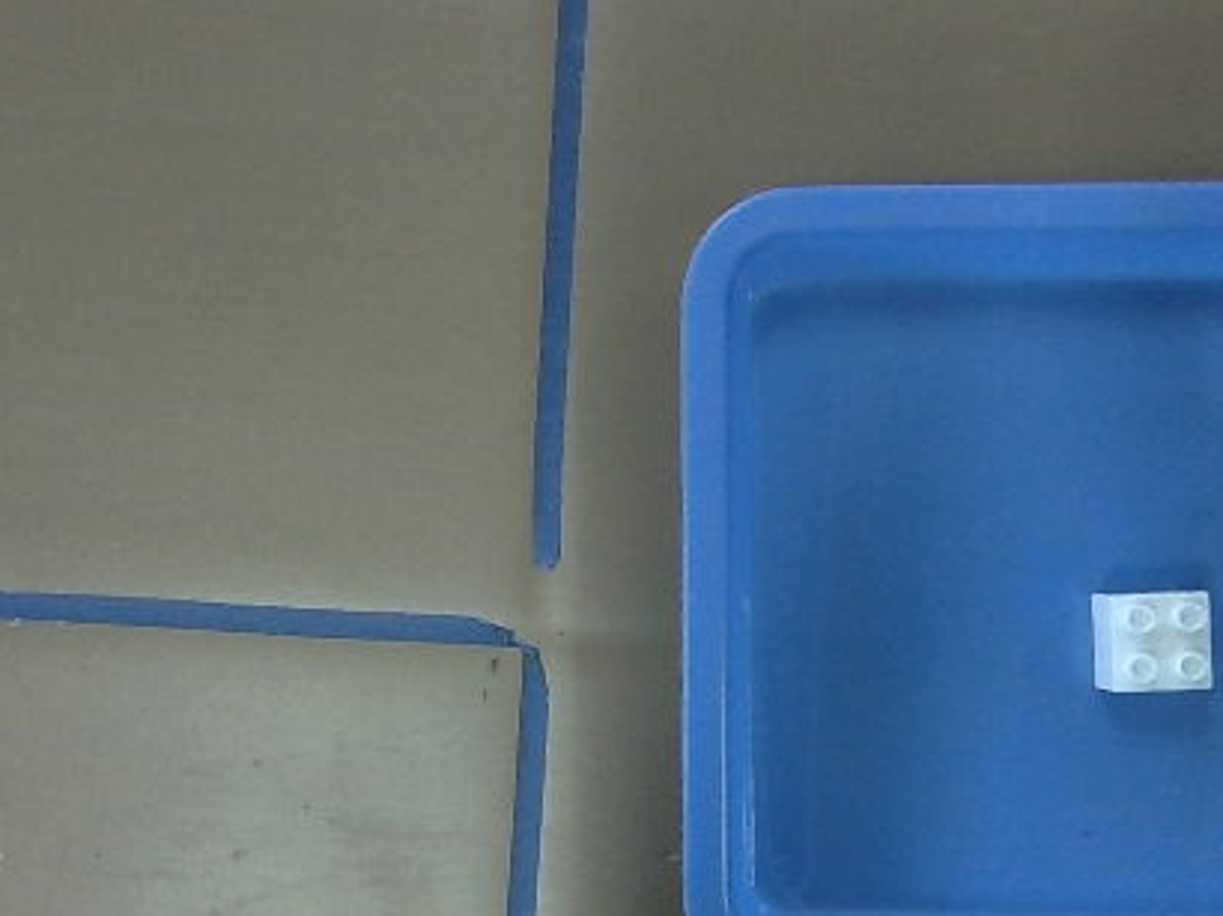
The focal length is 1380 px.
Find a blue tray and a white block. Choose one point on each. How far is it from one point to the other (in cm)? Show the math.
Blue tray: pixel (976, 407), depth ~ 47.7 cm
White block: pixel (1149, 637), depth ~ 45.3 cm
Difference across the image ~ 9.2 cm
Depth difference = 47.7 - 45.3 = 2.4 cm
Distance = sqrt(difference across the image**2 + depth difference**2) = sqrt(9.2**2 + 2.4**2) = 9.5 cm
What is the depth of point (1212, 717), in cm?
47.1
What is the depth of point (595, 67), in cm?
48.5
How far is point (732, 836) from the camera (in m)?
0.466
